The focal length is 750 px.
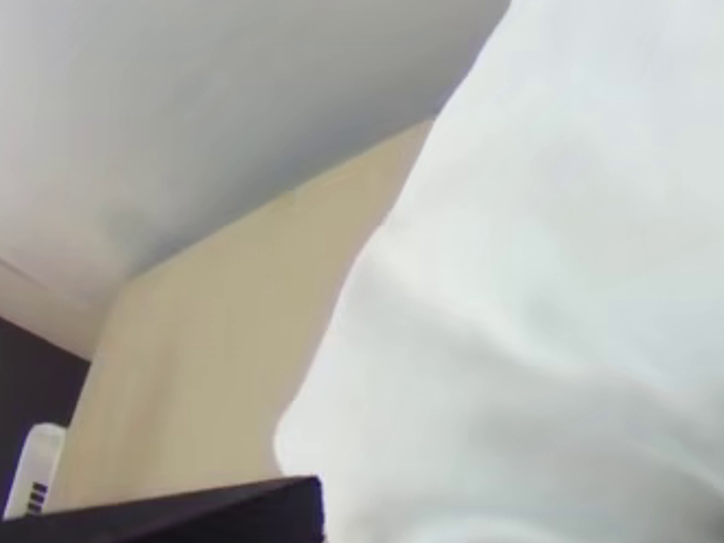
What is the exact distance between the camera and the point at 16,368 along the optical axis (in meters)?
1.84

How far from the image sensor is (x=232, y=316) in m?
0.54

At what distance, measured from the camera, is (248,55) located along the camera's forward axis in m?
0.58

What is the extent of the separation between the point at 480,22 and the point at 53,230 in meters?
0.82

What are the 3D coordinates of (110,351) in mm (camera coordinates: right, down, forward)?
(-304, 90, 861)

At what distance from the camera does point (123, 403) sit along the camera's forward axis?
2.351 feet

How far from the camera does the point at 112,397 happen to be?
76.7 centimetres

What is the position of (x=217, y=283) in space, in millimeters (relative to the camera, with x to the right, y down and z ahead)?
(-118, 9, 606)

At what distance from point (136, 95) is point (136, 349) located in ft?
0.83

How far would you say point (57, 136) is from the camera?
0.80 m

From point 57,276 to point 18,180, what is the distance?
369 mm

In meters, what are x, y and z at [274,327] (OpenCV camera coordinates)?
(-0.056, 0.034, 0.473)

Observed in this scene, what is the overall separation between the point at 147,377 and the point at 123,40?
298 mm

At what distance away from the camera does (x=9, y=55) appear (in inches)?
26.67

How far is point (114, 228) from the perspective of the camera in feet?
3.24

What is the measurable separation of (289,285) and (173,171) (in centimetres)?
36.9

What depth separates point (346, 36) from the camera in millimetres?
530
